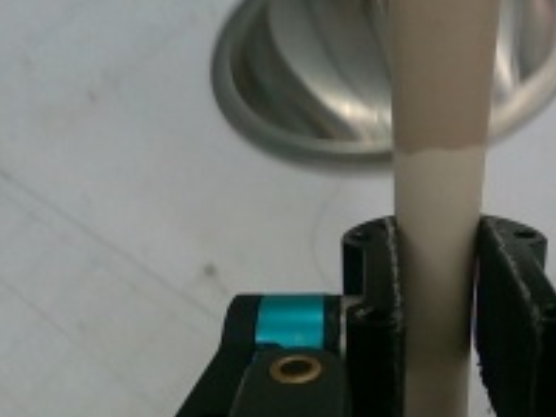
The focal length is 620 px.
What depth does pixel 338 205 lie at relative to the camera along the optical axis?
0.668ft

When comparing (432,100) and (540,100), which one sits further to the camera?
(540,100)

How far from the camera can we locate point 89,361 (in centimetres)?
19.8

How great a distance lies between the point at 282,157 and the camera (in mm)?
224

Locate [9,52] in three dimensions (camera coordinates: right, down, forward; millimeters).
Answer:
(-124, -73, 318)

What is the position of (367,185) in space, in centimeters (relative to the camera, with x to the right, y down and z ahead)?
(3.0, -0.8, 20.5)

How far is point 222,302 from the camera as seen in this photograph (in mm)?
195

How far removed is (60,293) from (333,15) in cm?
14.3

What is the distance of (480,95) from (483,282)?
0.091 feet

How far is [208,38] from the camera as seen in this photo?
28.0 cm

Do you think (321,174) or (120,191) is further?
(120,191)

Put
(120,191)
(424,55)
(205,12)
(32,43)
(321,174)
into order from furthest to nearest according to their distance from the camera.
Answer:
(32,43), (205,12), (120,191), (321,174), (424,55)

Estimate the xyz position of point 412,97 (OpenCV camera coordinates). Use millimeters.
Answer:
(18, -15, 83)

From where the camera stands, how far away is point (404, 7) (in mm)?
79

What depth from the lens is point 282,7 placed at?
26.4 cm

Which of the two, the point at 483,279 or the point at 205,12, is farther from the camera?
the point at 205,12

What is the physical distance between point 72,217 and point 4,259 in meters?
0.027

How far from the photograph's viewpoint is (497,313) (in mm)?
83

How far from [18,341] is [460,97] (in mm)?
178

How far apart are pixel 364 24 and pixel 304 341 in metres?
0.182

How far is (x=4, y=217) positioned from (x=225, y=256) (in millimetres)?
96

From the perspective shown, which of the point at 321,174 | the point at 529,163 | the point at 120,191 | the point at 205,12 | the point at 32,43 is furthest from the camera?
the point at 32,43

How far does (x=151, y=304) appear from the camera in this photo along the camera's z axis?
203mm
